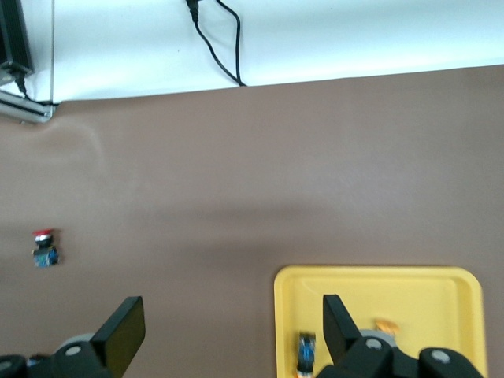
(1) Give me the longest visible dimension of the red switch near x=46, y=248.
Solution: 7.6cm
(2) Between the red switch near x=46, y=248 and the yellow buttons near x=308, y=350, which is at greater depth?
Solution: the red switch
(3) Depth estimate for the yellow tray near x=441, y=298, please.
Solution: 51.7cm
